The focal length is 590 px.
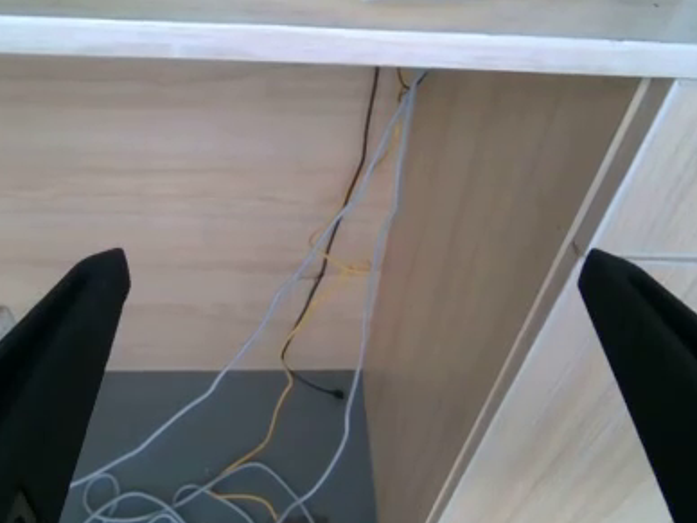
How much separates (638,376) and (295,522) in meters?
1.043

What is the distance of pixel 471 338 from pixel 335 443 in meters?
0.635

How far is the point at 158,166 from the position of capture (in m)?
0.895

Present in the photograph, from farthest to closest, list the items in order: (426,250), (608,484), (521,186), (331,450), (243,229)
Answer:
(331,450), (243,229), (426,250), (608,484), (521,186)

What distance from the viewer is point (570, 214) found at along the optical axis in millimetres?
407

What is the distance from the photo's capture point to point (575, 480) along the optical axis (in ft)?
2.113

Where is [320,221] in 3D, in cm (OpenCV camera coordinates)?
(-4.5, -6.3, 98.4)

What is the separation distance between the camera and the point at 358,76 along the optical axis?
2.723ft

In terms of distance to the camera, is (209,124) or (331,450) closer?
(209,124)

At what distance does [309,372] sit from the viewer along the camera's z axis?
1249mm

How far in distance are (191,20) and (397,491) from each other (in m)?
0.789

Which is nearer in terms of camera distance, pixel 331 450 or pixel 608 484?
pixel 608 484

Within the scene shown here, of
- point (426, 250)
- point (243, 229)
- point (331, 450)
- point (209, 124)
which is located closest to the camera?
point (426, 250)

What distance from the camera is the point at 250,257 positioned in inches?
40.51

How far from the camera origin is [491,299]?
546mm

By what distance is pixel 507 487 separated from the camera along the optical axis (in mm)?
644

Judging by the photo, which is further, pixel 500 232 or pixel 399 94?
pixel 399 94

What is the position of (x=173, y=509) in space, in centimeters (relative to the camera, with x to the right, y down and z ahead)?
(-31.6, 44.9, 103.9)

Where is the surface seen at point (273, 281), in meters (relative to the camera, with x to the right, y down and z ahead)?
(-0.134, 0.038, 1.069)

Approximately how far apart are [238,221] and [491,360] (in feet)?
1.821

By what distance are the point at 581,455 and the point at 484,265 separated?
0.223 m

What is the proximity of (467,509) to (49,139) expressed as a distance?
0.756 m

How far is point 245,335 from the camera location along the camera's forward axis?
116.8 centimetres
